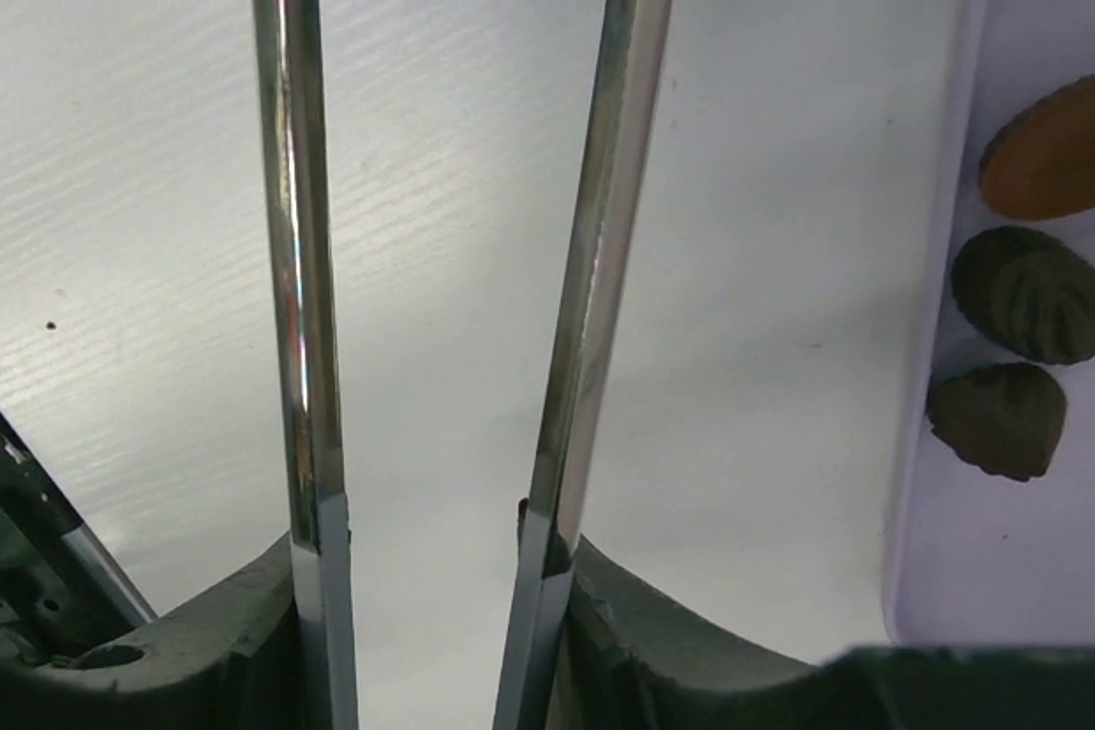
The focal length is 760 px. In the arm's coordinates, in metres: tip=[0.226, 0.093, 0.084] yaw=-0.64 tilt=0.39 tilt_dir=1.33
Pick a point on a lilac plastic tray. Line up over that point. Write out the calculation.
Lilac plastic tray: at (1044, 563)
Spot straight below the gripper: (479, 347)
Error right in the image ≈ 0.165 m
Error up in the image ≈ -0.053 m
Image right, in the arm's axes = (cos(yaw), sin(yaw)) = (cos(-0.64), sin(-0.64)) = (0.802, -0.597)
Image up, in the arm's axes = (-sin(yaw), cos(yaw)) = (0.597, 0.802)
Move = error right * image right + error up * image up = 0.165 * (0.802, -0.597) + (-0.053) * (0.597, 0.802) = (0.101, -0.141) m
Target = tip + move = (0.226, 0.093) + (0.101, -0.141) = (0.327, -0.048) m
Length of the move = sqrt(0.101^2 + (-0.141)^2) = 0.173 m
Already lined up (within 0.02 m)? 0.173 >= 0.02, so no
